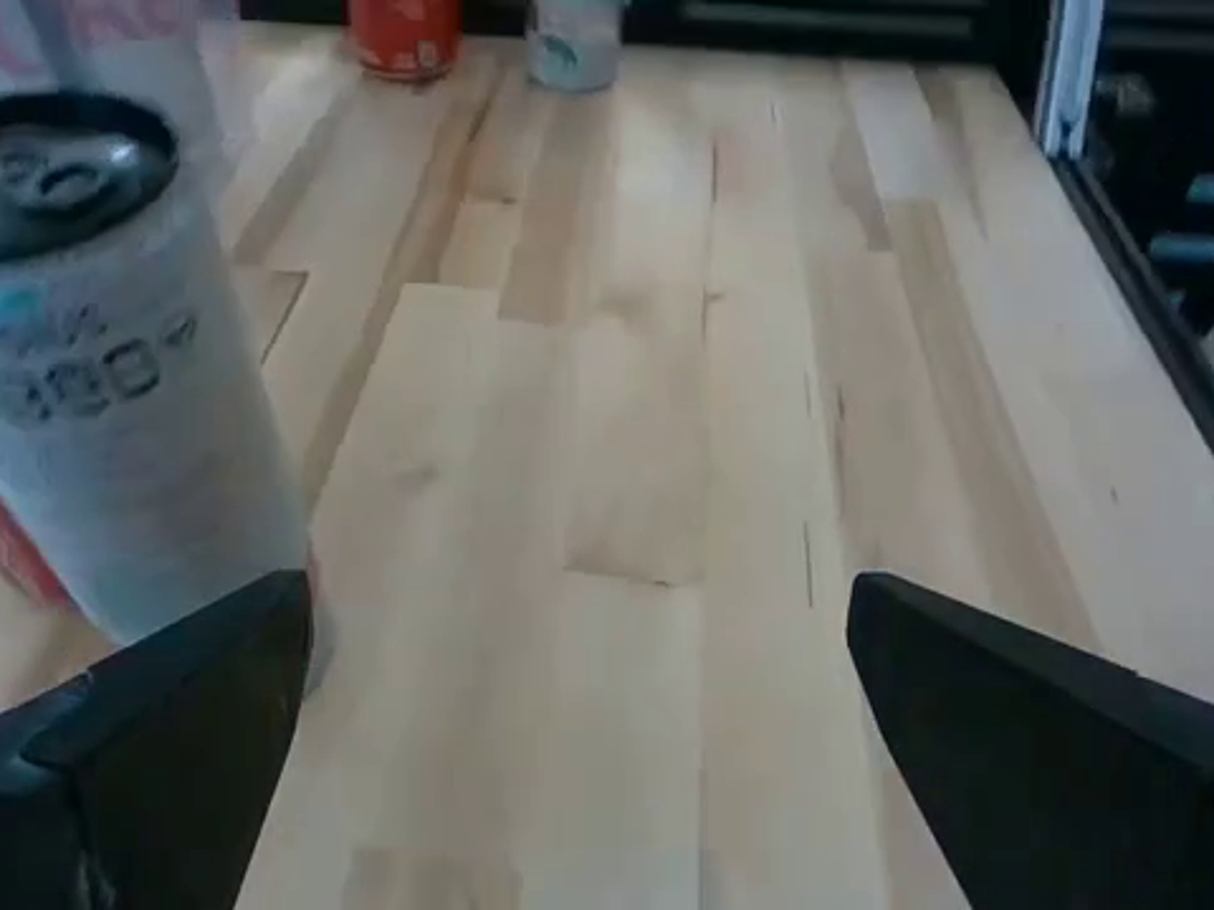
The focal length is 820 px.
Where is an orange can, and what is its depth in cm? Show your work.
Position in the image: (416, 59)
Edges: (355, 40), (459, 40)
Span in pixels = 459 - 355 = 104 px
True span ≈ 6.3 cm
Distance = focal length × true span / span in pixels = 820 × 6.3 / 104 = 49.7 cm
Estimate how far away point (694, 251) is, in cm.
38.6
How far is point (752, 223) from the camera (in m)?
0.40
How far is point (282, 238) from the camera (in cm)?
39.1
